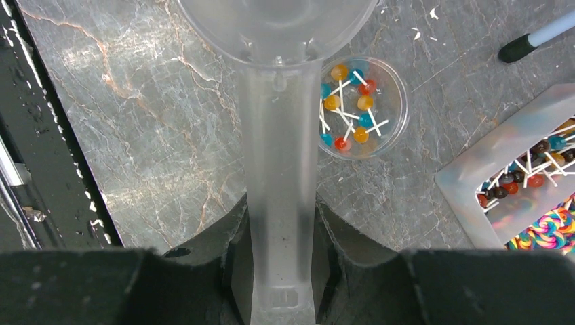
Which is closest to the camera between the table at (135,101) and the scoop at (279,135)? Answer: the scoop
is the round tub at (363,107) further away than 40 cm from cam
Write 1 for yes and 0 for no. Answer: 0
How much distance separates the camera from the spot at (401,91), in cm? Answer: 29.1 cm
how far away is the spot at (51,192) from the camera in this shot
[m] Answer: 0.263 m
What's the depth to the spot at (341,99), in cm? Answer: 27.5 cm
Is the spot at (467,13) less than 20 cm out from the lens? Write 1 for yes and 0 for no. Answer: 0
